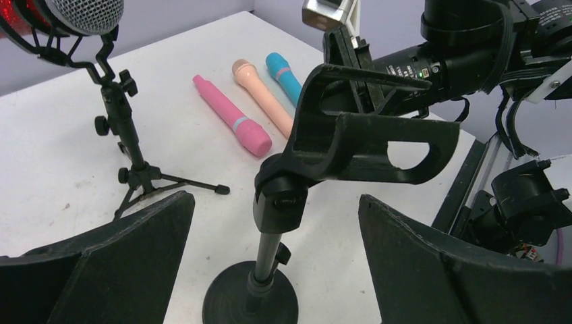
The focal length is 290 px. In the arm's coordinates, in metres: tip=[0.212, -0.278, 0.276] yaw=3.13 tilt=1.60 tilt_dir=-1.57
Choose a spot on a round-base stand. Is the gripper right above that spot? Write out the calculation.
Round-base stand: at (227, 293)
Where the gripper would land: (260, 255)
Gap right in the image ≈ -0.022 m
Gap up in the image ≈ 0.029 m (measured parallel to the ground, though from here the point appears below the landing spot)
Image right, in the arm's axes = (cos(yaw), sin(yaw)) = (cos(3.13), sin(3.13)) = (-1.000, 0.012)
Image up, in the arm's axes = (-sin(yaw), cos(yaw)) = (-0.012, -1.000)
Move = gap right × image right + gap up × image up = -0.022 × (-1.000, 0.012) + 0.029 × (-0.012, -1.000) = (0.022, -0.029) m
Goal = tip + move = (0.212, -0.278) + (0.022, -0.029) = (0.234, -0.307) m
Length of the move = √(0.022² + (-0.029)²) = 0.036 m
Lined up (within 0.02 m)? 0.036 ≥ 0.02, so no
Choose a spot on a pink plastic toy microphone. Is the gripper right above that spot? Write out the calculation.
Pink plastic toy microphone: at (251, 134)
Where the gripper would land: (260, 255)
Gap right in the image ≈ -0.018 m
Gap up in the image ≈ 0.275 m
Image right, in the arm's axes = (cos(yaw), sin(yaw)) = (cos(3.13), sin(3.13)) = (-1.000, 0.012)
Image up, in the arm's axes = (-sin(yaw), cos(yaw)) = (-0.012, -1.000)
Move = gap right × image right + gap up × image up = -0.018 × (-1.000, 0.012) + 0.275 × (-0.012, -1.000) = (0.015, -0.275) m
Goal = tip + move = (0.212, -0.278) + (0.015, -0.275) = (0.227, -0.553) m
Length of the move = √(0.015² + (-0.275)²) = 0.275 m
Lined up (within 0.02 m)? 0.275 ≥ 0.02, so no
